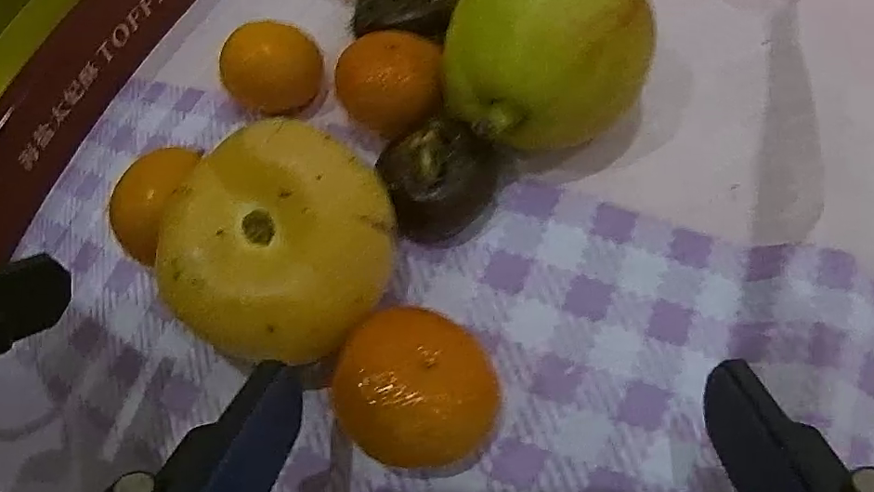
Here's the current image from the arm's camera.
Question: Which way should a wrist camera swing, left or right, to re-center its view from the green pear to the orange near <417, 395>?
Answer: left

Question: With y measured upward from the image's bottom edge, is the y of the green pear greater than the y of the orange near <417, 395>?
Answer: yes

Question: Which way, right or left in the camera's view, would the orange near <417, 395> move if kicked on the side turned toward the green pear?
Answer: left

